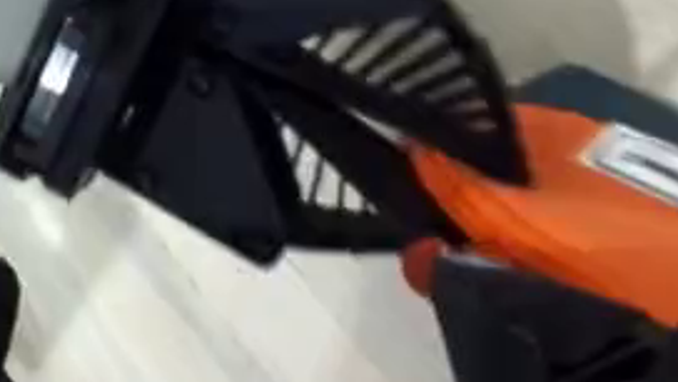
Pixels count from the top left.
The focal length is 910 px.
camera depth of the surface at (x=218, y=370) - 40.5 centimetres
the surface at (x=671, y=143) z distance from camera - 27.8 centimetres
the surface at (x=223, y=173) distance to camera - 22.5 centimetres
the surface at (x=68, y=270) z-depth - 44.5 centimetres
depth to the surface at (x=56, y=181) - 21.3 centimetres
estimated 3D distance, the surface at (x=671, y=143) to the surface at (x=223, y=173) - 13.5 centimetres
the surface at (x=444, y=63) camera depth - 22.5 centimetres
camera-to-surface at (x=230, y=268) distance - 38.9 centimetres
